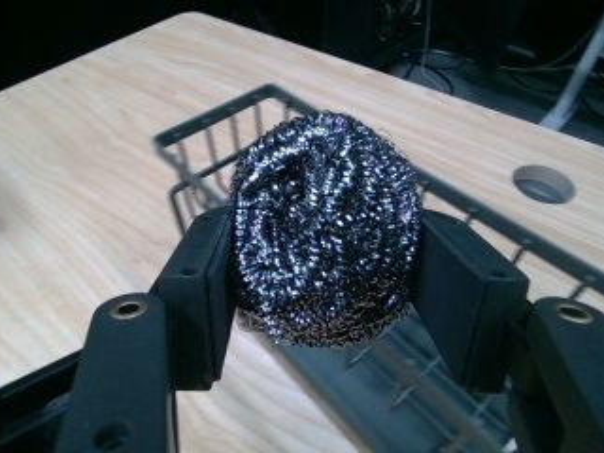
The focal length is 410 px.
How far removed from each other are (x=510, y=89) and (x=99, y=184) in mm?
1655

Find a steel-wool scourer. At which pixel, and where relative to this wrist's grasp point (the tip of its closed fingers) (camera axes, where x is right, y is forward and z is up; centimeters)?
(325, 227), offset (-0.1, -2.5, 0.6)

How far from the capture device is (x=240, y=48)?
530 mm

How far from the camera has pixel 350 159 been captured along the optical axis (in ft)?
0.301

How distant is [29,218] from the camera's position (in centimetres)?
33.6

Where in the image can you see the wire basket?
[223, 129]

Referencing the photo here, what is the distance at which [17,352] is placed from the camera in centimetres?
25.6

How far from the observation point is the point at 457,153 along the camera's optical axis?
0.379 metres

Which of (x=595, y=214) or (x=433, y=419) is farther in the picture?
(x=595, y=214)

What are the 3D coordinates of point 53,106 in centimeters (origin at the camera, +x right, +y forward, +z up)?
(-27.7, 44.9, 13.4)

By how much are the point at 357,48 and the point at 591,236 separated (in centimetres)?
135.3

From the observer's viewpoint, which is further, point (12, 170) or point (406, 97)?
point (406, 97)

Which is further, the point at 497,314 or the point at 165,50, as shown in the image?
the point at 165,50

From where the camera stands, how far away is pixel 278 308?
0.287 feet

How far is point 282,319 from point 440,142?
1.137ft

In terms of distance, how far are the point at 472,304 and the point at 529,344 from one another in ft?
0.035

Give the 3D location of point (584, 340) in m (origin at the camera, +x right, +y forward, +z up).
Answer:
(0.042, 0.062, -0.017)

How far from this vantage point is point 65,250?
1.026ft

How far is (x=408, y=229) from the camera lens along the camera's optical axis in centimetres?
9.2
